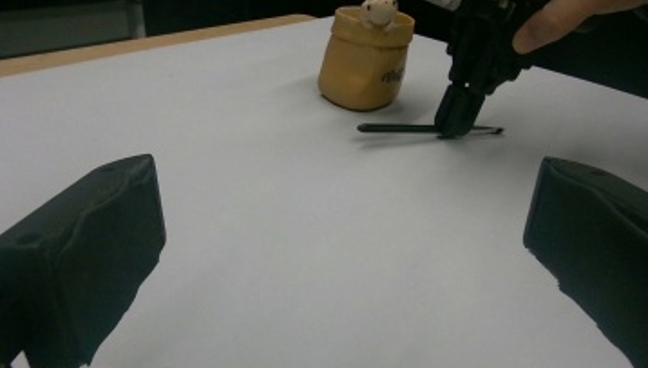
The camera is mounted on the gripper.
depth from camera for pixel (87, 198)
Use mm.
about 69 millimetres
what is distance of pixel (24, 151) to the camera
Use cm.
about 25.2 centimetres
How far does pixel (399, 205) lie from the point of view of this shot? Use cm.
about 25.7 centimetres
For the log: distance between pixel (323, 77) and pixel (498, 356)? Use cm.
about 27.8 centimetres
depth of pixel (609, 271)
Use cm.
about 7.2 centimetres
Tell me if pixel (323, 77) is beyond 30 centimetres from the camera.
yes
